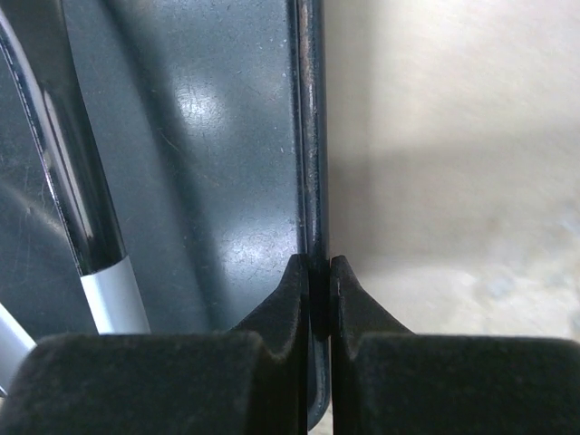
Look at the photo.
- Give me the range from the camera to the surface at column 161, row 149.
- 15.5 centimeters.
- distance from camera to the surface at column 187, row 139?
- 15.1 centimeters.
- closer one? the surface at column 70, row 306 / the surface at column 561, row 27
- The surface at column 561, row 27.
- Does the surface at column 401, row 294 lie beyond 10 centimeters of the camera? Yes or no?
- Yes.
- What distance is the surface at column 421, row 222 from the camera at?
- 14.6 centimeters.
